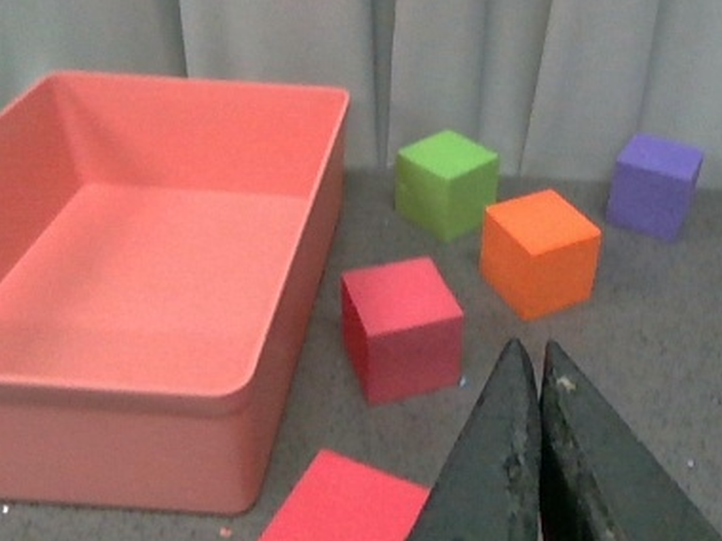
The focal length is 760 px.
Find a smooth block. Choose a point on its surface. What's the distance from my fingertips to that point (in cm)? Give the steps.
Where the fingertips would meet: pixel (529, 355), depth ≈ 10.2 cm
Smooth block: pixel (401, 316), depth ≈ 44.6 cm
Forward = object depth - fingertip depth = 44.6 - 10.2 = 34.4 cm
Right of the fingertips ≈ -4.0 cm
Down from the fingertips ≈ 3.9 cm
Total distance = sqrt(forward^2 + right^2 + down^2) = sqrt(34.4^2 + (-4.0)^2 + 3.9^2) = 34.9 cm
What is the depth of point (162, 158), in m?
0.641
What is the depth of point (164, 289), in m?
0.546
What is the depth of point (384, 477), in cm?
35.0
